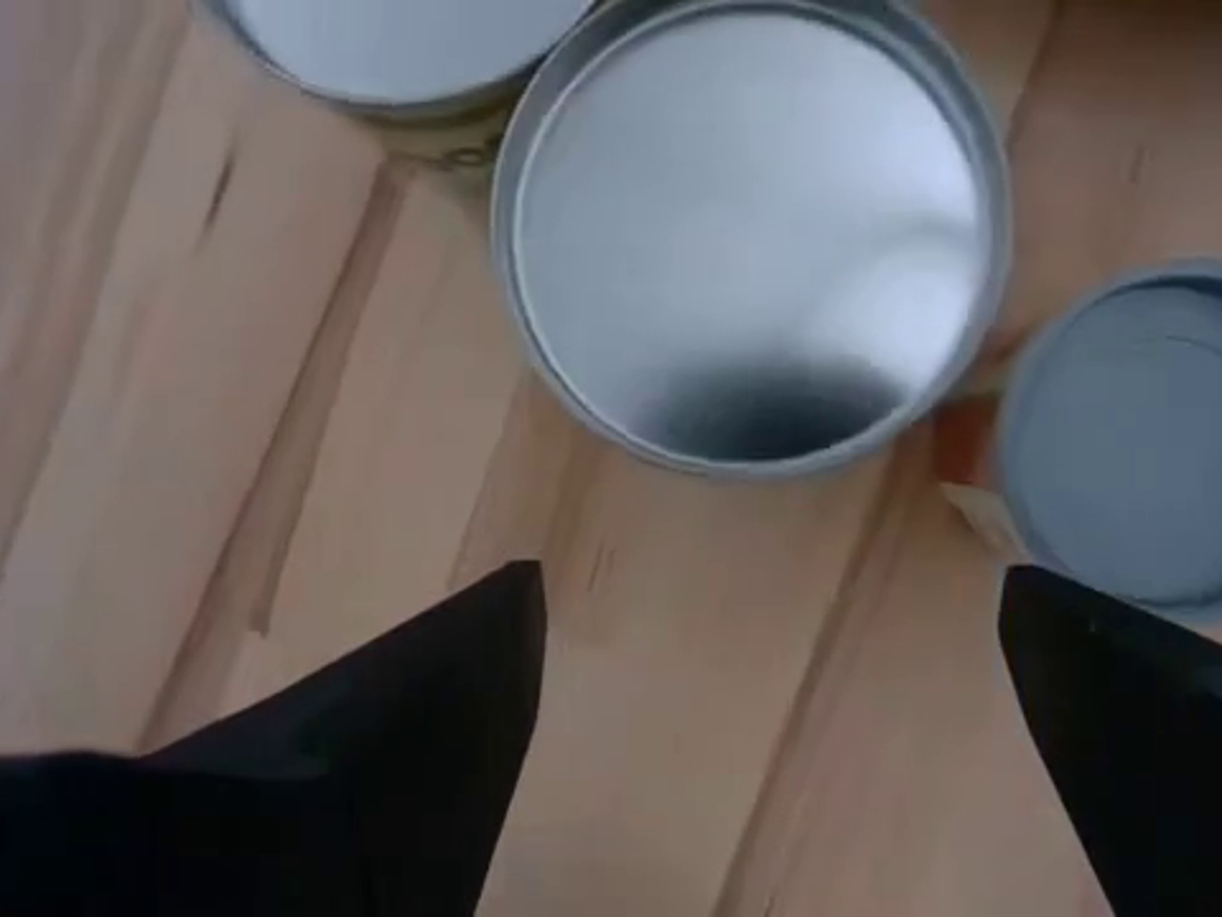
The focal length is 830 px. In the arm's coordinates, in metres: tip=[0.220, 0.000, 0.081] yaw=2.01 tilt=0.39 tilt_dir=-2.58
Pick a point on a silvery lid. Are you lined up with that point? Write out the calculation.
Silvery lid: at (754, 230)
Spot straight below the gripper: (777, 560)
Offset right in the image ≈ -0.004 m
Offset up in the image ≈ 0.057 m
Image right, in the arm's axes = (cos(yaw), sin(yaw)) = (cos(2.01), sin(2.01)) = (-0.425, 0.905)
Image up, in the arm's axes = (-sin(yaw), cos(yaw)) = (-0.905, -0.425)
Move = offset right × image right + offset up × image up = -0.004 × (-0.425, 0.905) + 0.057 × (-0.905, -0.425) = (-0.050, -0.028) m
New position = tip + move = (0.220, 0.000) + (-0.050, -0.028) = (0.170, -0.028) m
Distance to move = √((-0.050)² + (-0.028)²) = 0.057 m
Lined up (within 0.02 m)? 0.057 ≥ 0.02, so no
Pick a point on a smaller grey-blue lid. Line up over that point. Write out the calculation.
Smaller grey-blue lid: at (1182, 434)
Spot straight below the gripper: (777, 560)
Offset right in the image ≈ 0.070 m
Offset up in the image ≈ 0.026 m
Image right, in the arm's axes = (cos(yaw), sin(yaw)) = (cos(2.01), sin(2.01)) = (-0.425, 0.905)
Image up, in the arm's axes = (-sin(yaw), cos(yaw)) = (-0.905, -0.425)
Move = offset right × image right + offset up × image up = 0.070 × (-0.425, 0.905) + 0.026 × (-0.905, -0.425) = (-0.053, 0.052) m
New position = tip + move = (0.220, 0.000) + (-0.053, 0.052) = (0.167, 0.052) m
Distance to move = √((-0.053)² + 0.052²) = 0.074 m
Lined up before moving (within 0.02 m)? 0.074 ≥ 0.02, so no
